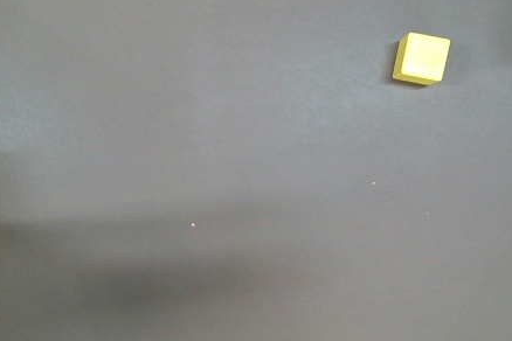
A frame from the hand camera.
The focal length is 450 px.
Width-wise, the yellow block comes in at 0.056 m.
